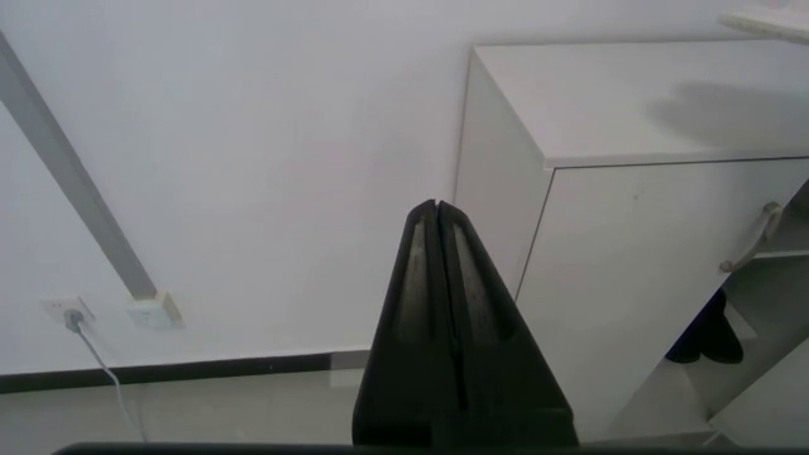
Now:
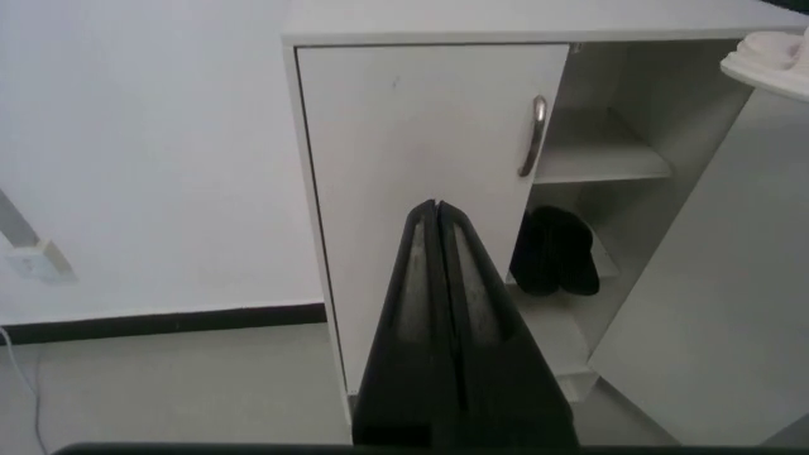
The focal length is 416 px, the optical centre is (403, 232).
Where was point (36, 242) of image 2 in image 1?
[154, 294]
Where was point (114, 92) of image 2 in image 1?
[257, 159]
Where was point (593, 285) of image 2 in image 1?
[736, 353]
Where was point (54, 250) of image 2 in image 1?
[170, 302]
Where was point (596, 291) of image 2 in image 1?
[740, 359]
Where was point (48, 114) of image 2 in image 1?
[190, 180]
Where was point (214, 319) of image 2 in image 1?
[309, 362]
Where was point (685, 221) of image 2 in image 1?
out of view
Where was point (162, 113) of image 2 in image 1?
[299, 177]
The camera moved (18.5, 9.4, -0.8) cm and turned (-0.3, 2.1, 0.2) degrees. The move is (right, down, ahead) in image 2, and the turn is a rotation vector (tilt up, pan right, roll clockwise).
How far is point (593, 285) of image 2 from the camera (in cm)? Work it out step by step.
Match in image 1: (736, 353)
Lens distortion: small
Corrected for the turn = (736, 353) rotated by (0.3, -2.1, -0.2) degrees = (712, 346)
Shift in x = 712 − 593 = 119 px
Pixels from centre = 712 − 403 = 309 px
Depth = (focal length × move right − pixels from centre × move ahead) / shift = (416 × 18.5 − 309 × (-0.8)) / 119 = (7696 − (-247.2)) / 119 = 7943.2 / 119 = 66.7 cm
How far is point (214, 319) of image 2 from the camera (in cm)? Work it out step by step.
Match in image 1: (309, 362)
Lens distortion: small
Corrected for the turn = (309, 362) rotated by (0.3, -2.1, -0.2) degrees = (293, 361)
Shift in x = 293 − 214 = 79 px
Pixels from centre = 293 − 403 = -110 px
Depth = (focal length × move right − pixels from centre × move ahead) / shift = (416 × 18.5 − (-110) × (-0.8)) / 79 = (7696 − 88) / 79 = 7608 / 79 = 96.3 cm
